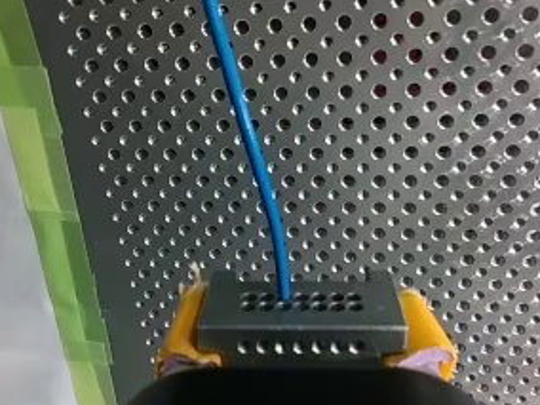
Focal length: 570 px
Give me the range from the camera to the surface at (440, 196).
a. 68.1 centimetres
b. 37.2 centimetres
=> b. 37.2 centimetres
Which is further off, the surface at (96, 396) or the surface at (508, 77)?
a. the surface at (96, 396)
b. the surface at (508, 77)
=> a. the surface at (96, 396)
How far is the surface at (364, 257) away from the surface at (21, 151)?
a. 17.5 centimetres
b. 25.3 centimetres
c. 12.0 centimetres
d. 8.3 centimetres
=> b. 25.3 centimetres
Range to the surface at (364, 257)?
a. 146.4 centimetres
b. 77.0 centimetres
c. 40.5 centimetres
=> c. 40.5 centimetres
So how far away from us is the surface at (21, 151) in this picture?
a. 41.4 centimetres
b. 27.7 centimetres
=> a. 41.4 centimetres
From the camera, how far is the surface at (164, 314)?
a. 46.5 centimetres
b. 24.7 centimetres
=> a. 46.5 centimetres
What is the distance between the surface at (96, 396) and the surface at (440, 196), measured point to point?
a. 36.4 centimetres
b. 63.4 centimetres
=> a. 36.4 centimetres
Could you tell me how far apart the surface at (164, 314) and the surface at (113, 187) really are?
a. 11.7 centimetres
b. 1.5 centimetres
c. 5.9 centimetres
d. 2.9 centimetres
=> a. 11.7 centimetres
